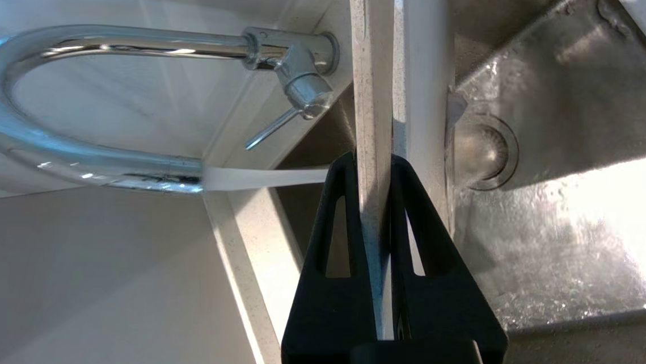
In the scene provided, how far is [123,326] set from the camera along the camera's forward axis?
70.2 cm

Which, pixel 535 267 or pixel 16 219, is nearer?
pixel 535 267

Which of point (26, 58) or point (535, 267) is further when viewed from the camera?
point (535, 267)

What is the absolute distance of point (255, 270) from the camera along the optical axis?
844mm

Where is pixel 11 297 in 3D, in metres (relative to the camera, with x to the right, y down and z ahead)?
(-0.538, 0.199, 0.643)

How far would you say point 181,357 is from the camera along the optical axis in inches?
28.37

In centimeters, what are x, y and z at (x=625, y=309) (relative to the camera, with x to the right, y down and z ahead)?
(34.9, 14.7, 40.5)

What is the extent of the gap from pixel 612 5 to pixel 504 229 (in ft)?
0.96

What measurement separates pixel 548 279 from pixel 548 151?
6.64 inches

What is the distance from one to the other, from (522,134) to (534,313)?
244mm

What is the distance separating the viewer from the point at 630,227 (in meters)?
0.40

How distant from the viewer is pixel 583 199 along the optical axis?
427 mm

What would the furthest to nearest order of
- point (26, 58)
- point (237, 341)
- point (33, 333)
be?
1. point (237, 341)
2. point (33, 333)
3. point (26, 58)

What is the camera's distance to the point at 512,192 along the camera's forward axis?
49.1 cm

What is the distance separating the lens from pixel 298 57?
49.4 centimetres

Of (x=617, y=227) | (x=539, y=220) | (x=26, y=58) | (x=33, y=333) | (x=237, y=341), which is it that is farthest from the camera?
(x=237, y=341)

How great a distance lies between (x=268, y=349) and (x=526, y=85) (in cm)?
69.5

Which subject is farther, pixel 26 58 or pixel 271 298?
pixel 271 298

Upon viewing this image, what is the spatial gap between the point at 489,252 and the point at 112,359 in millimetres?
680

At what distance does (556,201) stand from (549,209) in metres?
0.01

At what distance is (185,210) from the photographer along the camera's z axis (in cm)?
86.7

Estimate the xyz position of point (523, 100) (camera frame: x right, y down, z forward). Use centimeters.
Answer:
(26.0, -10.6, 46.0)

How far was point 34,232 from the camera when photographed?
2.300 ft
